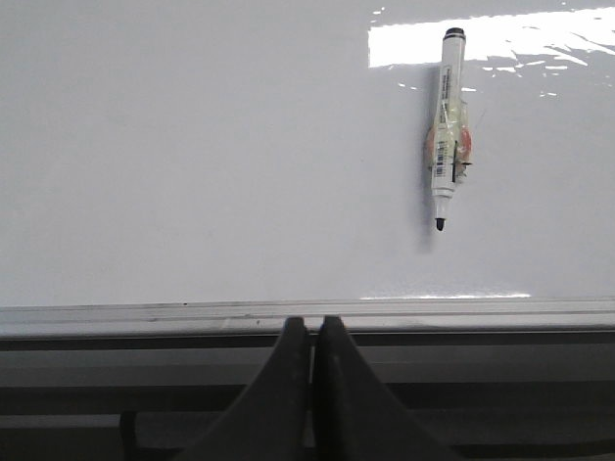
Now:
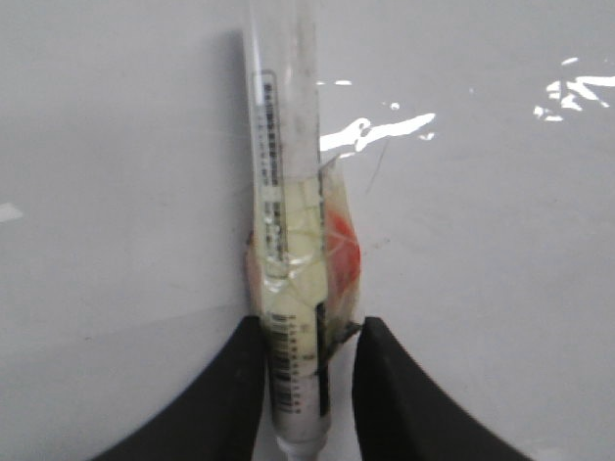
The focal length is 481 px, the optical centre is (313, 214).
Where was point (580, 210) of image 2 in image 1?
[572, 147]
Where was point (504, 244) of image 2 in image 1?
[535, 155]
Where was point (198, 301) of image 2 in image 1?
[403, 154]
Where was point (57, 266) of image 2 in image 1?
[357, 132]
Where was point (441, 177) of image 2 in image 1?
[507, 124]
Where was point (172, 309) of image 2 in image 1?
[393, 155]
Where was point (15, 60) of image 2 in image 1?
[359, 65]
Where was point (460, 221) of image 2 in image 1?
[515, 143]
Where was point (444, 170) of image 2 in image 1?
[509, 122]
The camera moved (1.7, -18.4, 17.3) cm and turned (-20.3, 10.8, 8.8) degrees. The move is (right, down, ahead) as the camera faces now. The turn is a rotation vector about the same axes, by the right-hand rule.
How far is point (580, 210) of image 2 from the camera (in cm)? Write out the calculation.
Same point in image 1: (572, 147)
Lens distortion: small
Corrected for the turn = (572, 147) rotated by (20.3, -10.8, -8.8) degrees = (463, -66)
Disparity in y = -66 − 210 = -276 px
Pixels from centre = -66 − 214 = -280 px
Depth = (focal length × move down − pixels from centre × move ahead) / disparity = (481 × (-18.4) − (-280) × 17.3) / (-276) = (-8850.4 − (-4844)) / (-276) = -4006.4 / (-276) = 14.5 cm
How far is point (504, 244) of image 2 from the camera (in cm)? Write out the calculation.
Same point in image 1: (535, 155)
Lens distortion: small
Corrected for the turn = (535, 155) rotated by (20.3, -10.8, -8.8) degrees = (427, -53)
Disparity in y = -53 − 244 = -297 px
Pixels from centre = -53 − 214 = -267 px
Depth = (focal length × move down − pixels from centre × move ahead) / disparity = (481 × (-18.4) − (-267) × 17.3) / (-297) = (-8850.4 − (-4619.1)) / (-297) = -4231.3 / (-297) = 14.2 cm
